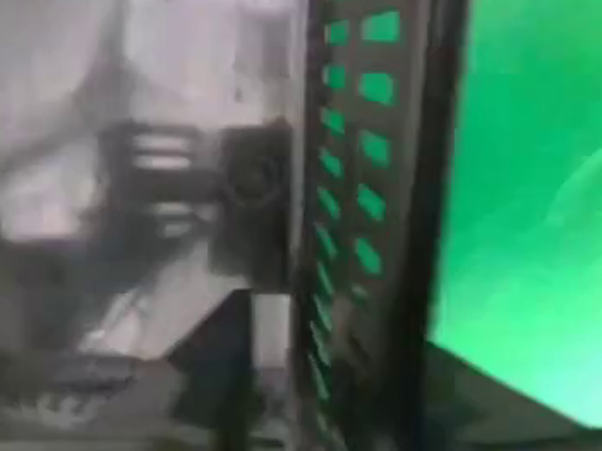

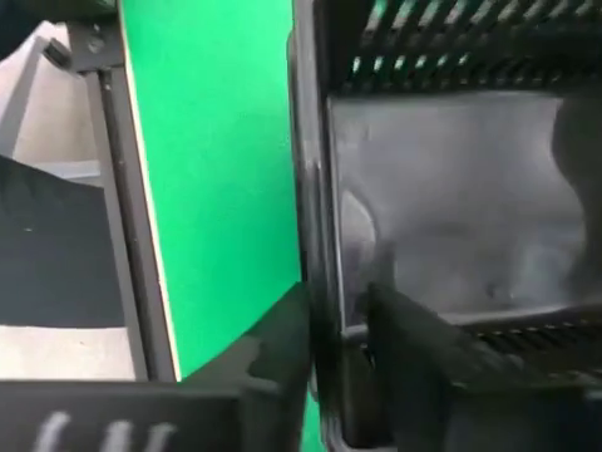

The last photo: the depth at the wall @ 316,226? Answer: I'd estimate 8.7 centimeters.
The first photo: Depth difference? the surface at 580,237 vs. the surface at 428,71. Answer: It's 5.4 centimeters deeper.
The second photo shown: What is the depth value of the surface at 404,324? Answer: Its depth is about 7.7 centimeters.
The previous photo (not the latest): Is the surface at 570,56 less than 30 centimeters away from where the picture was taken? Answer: yes
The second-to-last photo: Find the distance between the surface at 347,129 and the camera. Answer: Looks like 9.6 centimeters.
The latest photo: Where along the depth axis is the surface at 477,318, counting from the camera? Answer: About 17.5 centimeters from the camera.
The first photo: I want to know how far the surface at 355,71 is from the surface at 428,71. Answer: Somewhere around 2.6 centimeters.
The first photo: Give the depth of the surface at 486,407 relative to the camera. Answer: I'd estimate 6.5 centimeters.
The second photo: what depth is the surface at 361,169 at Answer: 17.0 centimeters from the camera.
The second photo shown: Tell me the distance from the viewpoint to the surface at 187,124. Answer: I'd say 20.1 centimeters.
